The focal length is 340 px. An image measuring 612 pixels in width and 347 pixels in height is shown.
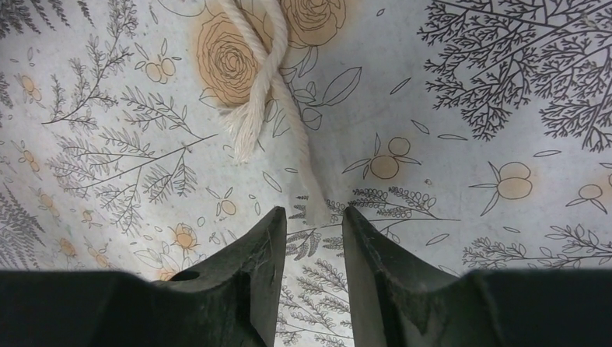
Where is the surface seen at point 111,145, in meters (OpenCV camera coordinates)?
(-0.115, -0.016, 0.201)

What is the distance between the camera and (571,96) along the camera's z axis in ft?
0.333

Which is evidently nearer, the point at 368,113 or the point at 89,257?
the point at 368,113

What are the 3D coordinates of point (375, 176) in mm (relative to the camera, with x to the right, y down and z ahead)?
(29, 1, 140)

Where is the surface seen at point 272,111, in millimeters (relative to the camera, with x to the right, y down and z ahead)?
(-14, -27, 147)

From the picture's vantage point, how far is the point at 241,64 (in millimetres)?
144

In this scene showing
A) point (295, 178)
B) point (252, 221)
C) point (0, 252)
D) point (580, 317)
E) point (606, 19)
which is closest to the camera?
point (580, 317)

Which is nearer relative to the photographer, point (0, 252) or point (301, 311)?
point (301, 311)

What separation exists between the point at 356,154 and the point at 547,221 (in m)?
0.075

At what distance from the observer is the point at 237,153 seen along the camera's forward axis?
0.541 ft

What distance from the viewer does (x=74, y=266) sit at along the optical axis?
28.7cm

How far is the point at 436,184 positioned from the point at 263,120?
0.257ft

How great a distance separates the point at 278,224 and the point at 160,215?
0.121 meters

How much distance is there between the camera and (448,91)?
11.5 centimetres

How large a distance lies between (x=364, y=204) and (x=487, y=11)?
0.085 meters

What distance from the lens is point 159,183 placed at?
19.8 cm

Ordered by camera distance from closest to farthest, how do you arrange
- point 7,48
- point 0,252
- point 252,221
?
1. point 252,221
2. point 7,48
3. point 0,252

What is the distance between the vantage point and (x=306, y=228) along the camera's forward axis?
167 millimetres

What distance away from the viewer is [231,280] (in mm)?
70

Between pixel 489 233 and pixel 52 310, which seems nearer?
pixel 52 310

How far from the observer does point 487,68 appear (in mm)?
108

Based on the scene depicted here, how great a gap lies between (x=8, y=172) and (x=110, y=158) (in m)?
0.125

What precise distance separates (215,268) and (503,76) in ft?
0.344
